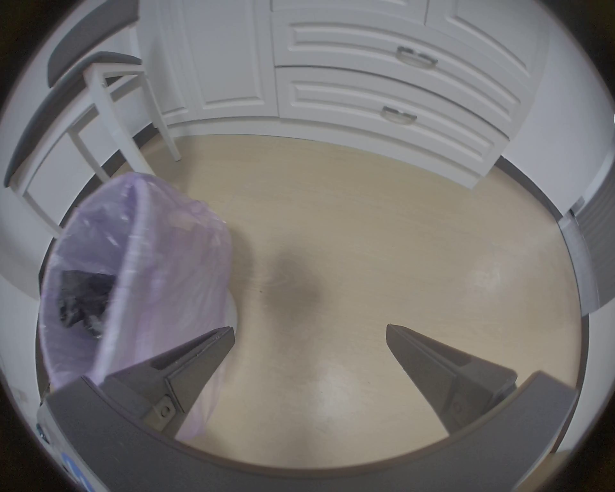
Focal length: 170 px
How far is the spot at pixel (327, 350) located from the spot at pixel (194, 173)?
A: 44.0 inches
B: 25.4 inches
B

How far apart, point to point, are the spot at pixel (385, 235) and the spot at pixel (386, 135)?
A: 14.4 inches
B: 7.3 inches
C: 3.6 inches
A

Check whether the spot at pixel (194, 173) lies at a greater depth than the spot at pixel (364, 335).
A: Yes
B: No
A

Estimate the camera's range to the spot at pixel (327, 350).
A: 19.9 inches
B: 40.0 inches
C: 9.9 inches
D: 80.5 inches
C

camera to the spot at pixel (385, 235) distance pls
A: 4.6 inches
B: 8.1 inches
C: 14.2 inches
C

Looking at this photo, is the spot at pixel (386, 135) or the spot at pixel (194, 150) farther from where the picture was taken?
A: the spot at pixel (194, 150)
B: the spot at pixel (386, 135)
A

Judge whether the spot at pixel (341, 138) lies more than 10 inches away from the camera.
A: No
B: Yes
B

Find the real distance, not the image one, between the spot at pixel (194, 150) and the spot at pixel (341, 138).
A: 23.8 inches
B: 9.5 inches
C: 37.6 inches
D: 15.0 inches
A

